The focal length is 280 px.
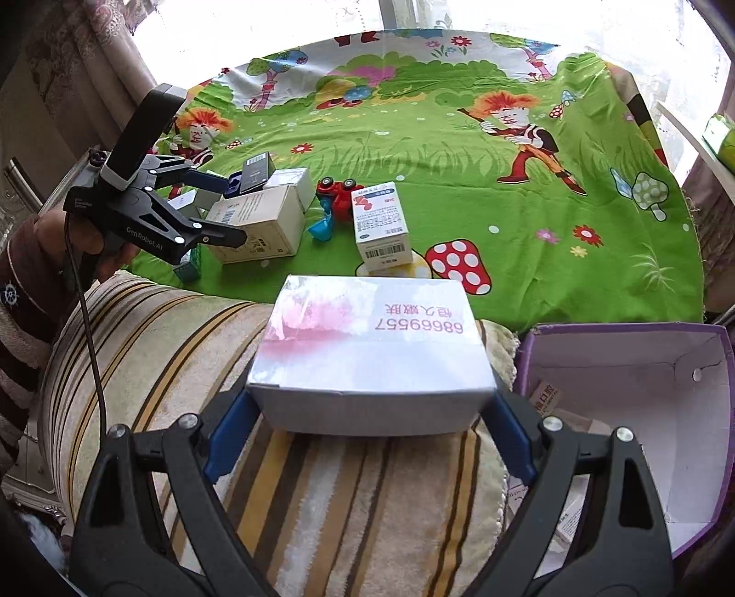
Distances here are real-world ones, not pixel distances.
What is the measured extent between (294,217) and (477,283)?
0.597 feet

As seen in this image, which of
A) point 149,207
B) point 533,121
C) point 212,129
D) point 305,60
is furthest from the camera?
point 305,60

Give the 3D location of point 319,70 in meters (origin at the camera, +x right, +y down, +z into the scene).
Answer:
(-0.116, -0.476, 0.487)

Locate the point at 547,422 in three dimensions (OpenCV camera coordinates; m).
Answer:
(0.055, 0.043, 0.068)

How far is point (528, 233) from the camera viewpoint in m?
0.238

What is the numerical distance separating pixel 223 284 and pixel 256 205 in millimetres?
92

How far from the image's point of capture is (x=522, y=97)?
0.361m

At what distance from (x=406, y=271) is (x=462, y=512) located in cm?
18.7

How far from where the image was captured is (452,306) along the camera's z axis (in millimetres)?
118

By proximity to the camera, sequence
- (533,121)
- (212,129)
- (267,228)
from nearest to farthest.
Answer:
(267,228)
(533,121)
(212,129)

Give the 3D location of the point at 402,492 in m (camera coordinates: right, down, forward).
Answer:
(0.013, 0.087, 0.095)

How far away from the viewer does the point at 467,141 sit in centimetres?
33.8

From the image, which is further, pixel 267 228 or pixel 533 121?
pixel 533 121

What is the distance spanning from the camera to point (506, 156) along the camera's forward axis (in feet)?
1.009

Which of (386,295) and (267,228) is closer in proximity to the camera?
(386,295)

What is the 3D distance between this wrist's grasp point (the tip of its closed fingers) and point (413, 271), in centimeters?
12.5

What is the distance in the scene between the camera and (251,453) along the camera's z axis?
10.2cm

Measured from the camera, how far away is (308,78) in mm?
488

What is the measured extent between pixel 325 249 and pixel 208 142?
435 mm

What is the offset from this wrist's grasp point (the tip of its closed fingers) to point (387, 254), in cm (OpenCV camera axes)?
(1.2, -6.1, 9.8)

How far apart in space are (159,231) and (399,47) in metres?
0.598

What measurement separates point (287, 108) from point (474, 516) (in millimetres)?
672

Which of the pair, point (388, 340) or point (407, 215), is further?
point (407, 215)

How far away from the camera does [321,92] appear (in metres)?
0.493

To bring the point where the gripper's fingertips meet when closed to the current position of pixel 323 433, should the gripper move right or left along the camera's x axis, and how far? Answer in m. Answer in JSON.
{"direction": "left", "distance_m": 0.021}

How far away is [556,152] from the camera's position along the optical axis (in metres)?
0.303

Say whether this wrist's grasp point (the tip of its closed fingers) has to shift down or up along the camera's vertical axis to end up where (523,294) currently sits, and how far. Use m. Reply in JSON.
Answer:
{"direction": "up", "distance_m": 0.030}
